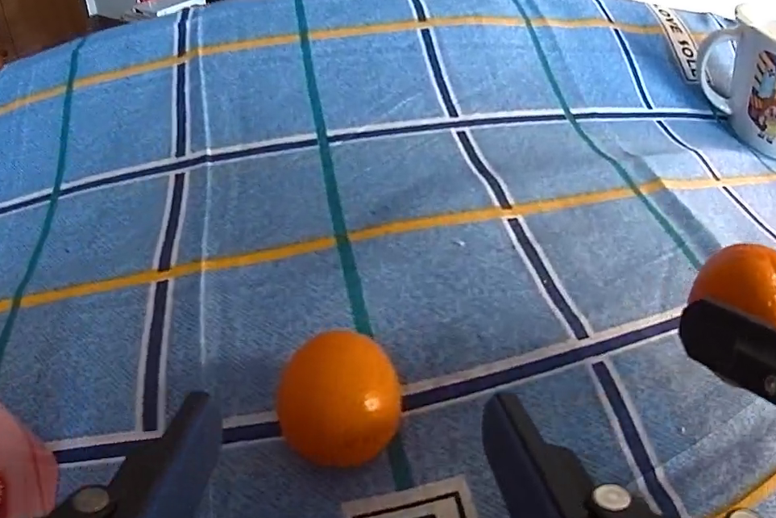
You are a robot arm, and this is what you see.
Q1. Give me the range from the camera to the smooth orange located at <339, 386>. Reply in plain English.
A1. In camera coordinates, the smooth orange located at <339, 386> has a depth of 129 mm.

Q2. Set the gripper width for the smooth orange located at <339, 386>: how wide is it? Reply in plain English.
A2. Edge to edge, the smooth orange located at <339, 386> spans 34 mm.

